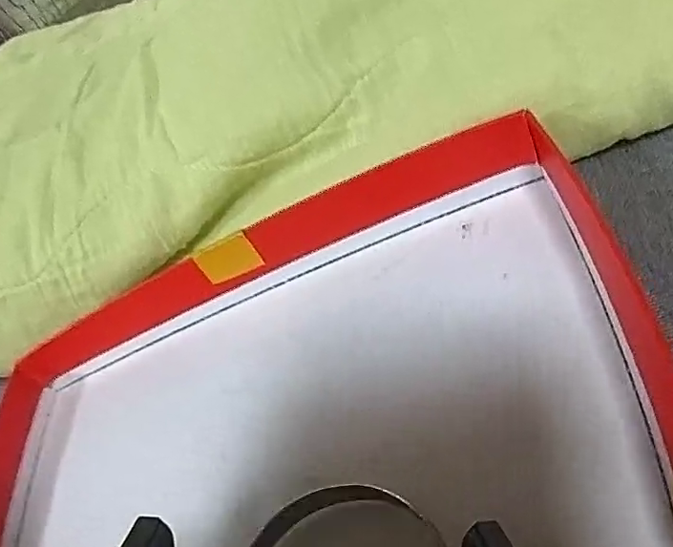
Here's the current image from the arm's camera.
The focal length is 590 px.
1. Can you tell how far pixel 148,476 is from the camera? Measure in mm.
200 millimetres
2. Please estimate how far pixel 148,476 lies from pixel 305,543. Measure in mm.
80 millimetres
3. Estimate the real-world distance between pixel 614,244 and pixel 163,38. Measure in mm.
238 millimetres
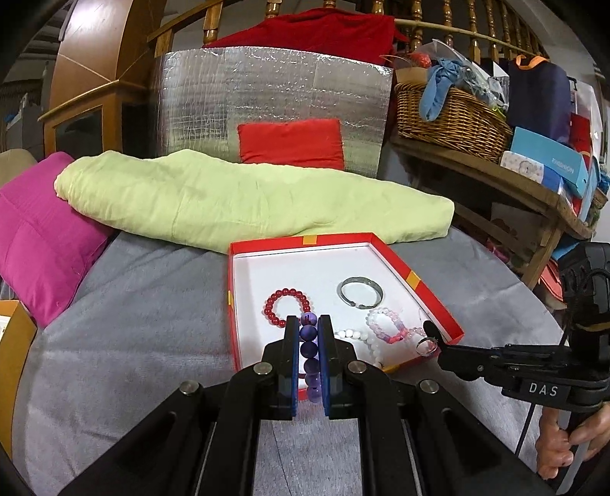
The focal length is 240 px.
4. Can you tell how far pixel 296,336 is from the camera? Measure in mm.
102 millimetres
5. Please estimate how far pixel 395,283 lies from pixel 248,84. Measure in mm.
881 millimetres
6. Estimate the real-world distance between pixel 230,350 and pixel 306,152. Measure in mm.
783 millimetres
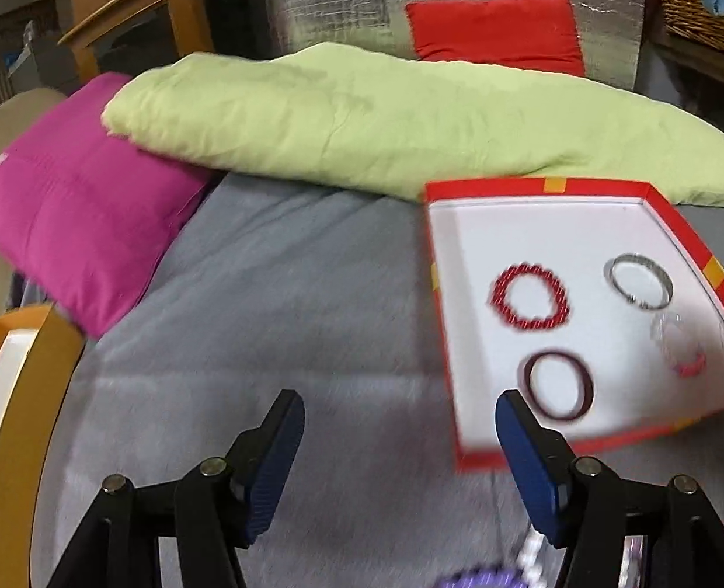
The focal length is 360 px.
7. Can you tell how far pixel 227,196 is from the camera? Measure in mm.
400 millimetres
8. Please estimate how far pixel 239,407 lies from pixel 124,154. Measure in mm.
333 millimetres
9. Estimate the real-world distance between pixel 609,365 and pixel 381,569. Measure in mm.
187 millimetres
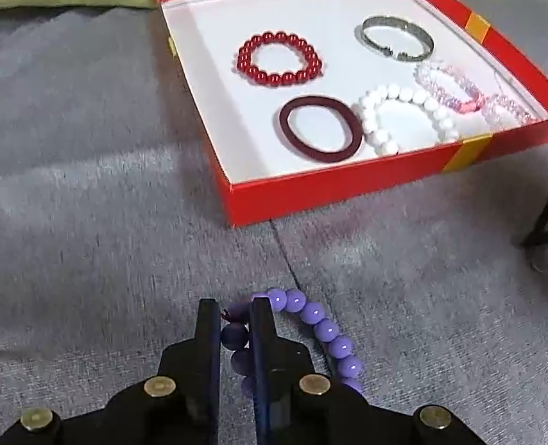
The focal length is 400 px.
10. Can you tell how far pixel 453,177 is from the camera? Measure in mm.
214 millimetres
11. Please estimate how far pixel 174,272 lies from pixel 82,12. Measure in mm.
301 millimetres
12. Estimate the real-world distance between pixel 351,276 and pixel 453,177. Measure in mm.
94 millimetres
